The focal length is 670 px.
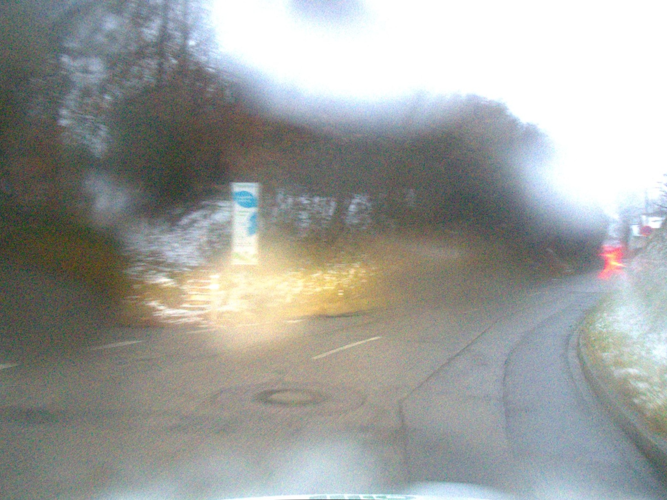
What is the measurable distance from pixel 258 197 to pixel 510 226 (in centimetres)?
3287

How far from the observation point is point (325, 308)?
58.3 ft

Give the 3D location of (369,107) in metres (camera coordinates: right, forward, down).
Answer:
(1.22, 22.51, -4.55)

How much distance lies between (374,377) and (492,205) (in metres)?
32.1

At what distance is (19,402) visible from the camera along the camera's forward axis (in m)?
6.69

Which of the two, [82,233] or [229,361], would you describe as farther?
[82,233]

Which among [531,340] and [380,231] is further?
[380,231]

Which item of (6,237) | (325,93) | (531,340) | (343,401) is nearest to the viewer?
(343,401)

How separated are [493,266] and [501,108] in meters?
8.91

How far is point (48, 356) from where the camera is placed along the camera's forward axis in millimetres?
9355

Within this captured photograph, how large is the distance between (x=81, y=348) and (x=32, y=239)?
14.8 metres

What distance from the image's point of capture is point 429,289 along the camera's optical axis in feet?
83.0

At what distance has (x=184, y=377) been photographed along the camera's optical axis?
813 cm

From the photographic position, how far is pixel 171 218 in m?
23.0

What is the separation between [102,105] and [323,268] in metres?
7.46

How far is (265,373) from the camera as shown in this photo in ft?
28.3

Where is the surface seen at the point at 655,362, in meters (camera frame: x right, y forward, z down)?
(3.49, 7.33, 1.16)

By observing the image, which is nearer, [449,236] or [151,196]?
[151,196]

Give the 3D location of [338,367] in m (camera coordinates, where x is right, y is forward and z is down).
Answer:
(0.06, 8.84, 1.47)

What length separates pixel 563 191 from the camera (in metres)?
45.1

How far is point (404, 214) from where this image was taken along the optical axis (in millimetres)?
28284

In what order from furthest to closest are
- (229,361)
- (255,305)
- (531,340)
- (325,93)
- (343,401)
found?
(325,93), (255,305), (531,340), (229,361), (343,401)

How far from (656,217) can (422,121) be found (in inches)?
828
